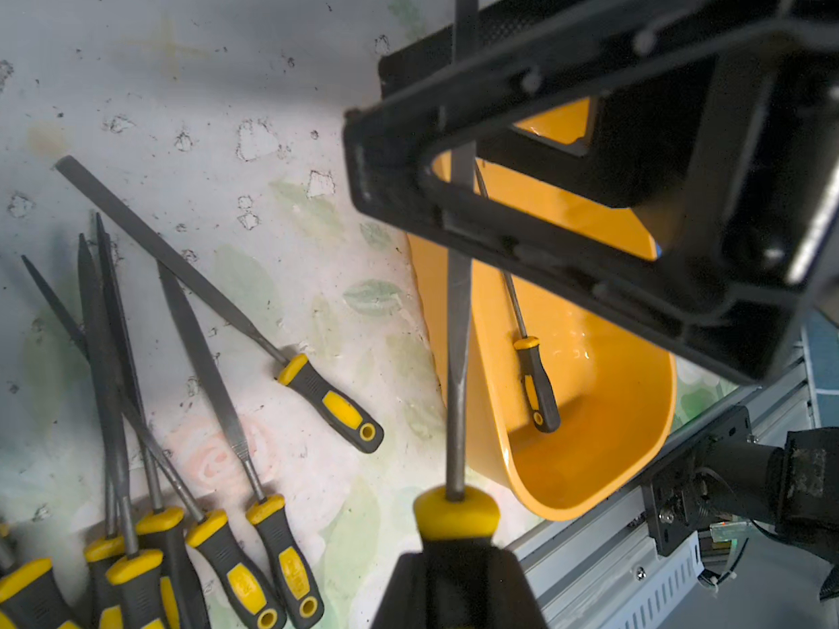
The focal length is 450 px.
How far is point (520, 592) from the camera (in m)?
0.08
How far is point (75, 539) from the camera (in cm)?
17.4
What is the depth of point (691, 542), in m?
0.42
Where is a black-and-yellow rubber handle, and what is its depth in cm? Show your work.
Position in the image: (346, 416)
Endpoints: (287, 364), (379, 445)
Size in the image = √((379 - 287)² + (445 - 364)²) = 123 px
Real size ≈ 6.0 cm
Depth = focal length · real size / size in the image = 450 · 6.0 / 123 = 22.0 cm
